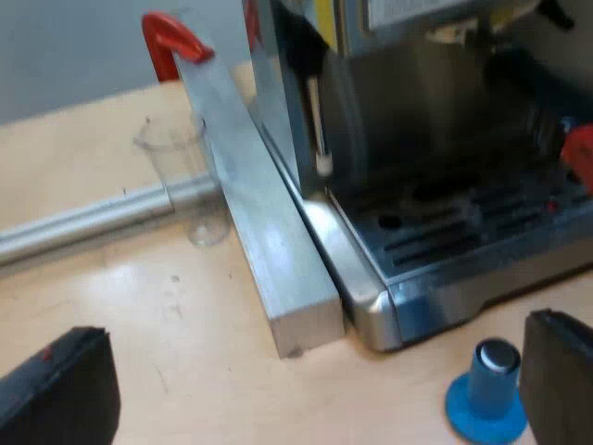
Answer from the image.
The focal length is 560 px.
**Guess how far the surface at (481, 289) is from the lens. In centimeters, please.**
Approximately 38.6 cm.

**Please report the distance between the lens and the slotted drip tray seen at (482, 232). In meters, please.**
I'd say 0.399 m.

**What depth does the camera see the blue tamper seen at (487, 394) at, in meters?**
Around 0.323 m.

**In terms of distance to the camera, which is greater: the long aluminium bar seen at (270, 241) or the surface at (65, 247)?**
The surface at (65, 247) lies farther out.

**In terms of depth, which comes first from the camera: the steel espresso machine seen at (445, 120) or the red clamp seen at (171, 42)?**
That would be the steel espresso machine.

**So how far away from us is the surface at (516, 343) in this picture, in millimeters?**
Looks like 396 mm.

